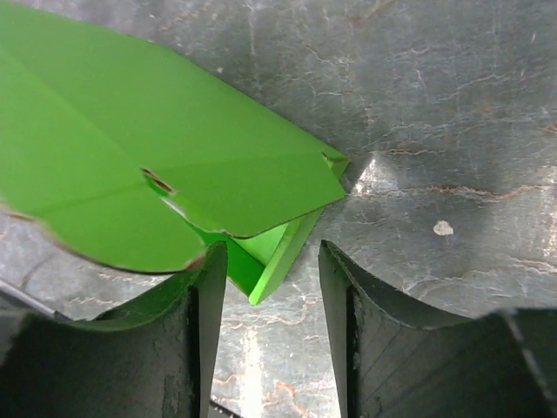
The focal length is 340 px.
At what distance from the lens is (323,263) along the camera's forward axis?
0.469 feet

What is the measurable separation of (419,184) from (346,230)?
3.9cm

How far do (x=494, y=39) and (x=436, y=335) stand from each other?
0.119 m

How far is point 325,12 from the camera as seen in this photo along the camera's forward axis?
0.483 ft

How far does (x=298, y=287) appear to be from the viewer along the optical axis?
182 mm

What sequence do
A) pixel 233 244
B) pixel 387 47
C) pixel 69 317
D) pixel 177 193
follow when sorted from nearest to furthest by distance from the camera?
pixel 177 193
pixel 387 47
pixel 233 244
pixel 69 317

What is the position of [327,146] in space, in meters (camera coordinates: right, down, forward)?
(0.023, -0.029, 0.156)

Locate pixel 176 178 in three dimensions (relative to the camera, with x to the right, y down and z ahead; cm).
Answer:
(-2.7, -0.9, 9.2)

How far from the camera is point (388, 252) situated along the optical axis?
152mm

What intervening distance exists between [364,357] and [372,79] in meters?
0.111

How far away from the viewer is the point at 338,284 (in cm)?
10.9

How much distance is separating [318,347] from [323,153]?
104 millimetres

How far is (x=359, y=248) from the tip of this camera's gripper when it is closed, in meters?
0.042

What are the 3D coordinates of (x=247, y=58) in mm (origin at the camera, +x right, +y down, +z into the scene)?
(-15, -77, 172)

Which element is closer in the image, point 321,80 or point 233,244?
point 321,80

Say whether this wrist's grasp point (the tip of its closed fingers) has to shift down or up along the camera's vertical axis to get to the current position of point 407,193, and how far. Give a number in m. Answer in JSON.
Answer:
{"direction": "up", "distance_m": 0.025}

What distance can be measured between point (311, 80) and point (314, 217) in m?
0.063

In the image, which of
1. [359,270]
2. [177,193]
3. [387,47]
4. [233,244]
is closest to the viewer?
[177,193]

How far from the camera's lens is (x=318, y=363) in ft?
0.604

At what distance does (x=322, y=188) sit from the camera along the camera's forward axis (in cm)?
13.1

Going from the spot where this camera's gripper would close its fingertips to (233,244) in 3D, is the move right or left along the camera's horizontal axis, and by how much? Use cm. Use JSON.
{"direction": "left", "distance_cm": 2.2}

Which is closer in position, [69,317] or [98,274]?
[98,274]

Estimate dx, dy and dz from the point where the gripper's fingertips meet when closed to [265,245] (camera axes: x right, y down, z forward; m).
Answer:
(-0.004, 0.001, 0.036)

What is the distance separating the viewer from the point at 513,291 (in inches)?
5.07

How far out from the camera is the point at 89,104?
0.101 m

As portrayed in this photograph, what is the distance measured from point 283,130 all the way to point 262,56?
0.045 meters

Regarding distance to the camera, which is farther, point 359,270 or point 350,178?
point 350,178
